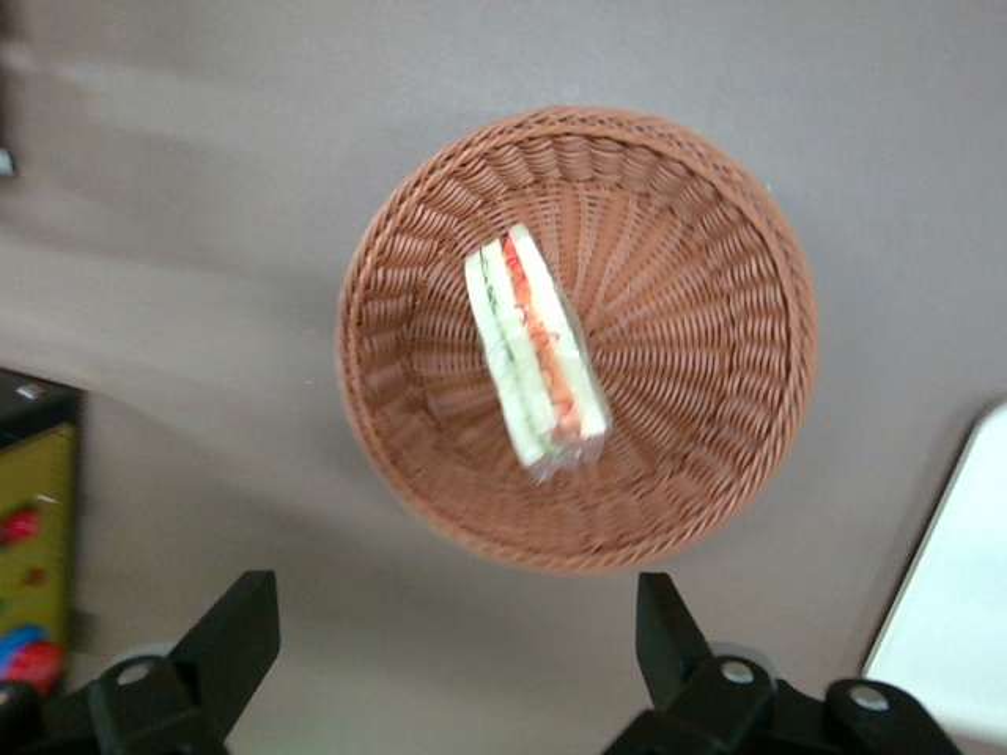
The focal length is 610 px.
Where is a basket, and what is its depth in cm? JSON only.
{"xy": [724, 236], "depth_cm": 37.1}
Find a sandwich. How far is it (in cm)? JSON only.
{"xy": [535, 370], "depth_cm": 32.9}
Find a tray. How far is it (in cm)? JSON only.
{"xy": [960, 598], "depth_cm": 45.9}
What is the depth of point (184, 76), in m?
0.399
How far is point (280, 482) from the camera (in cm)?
47.5
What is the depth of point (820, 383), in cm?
42.5
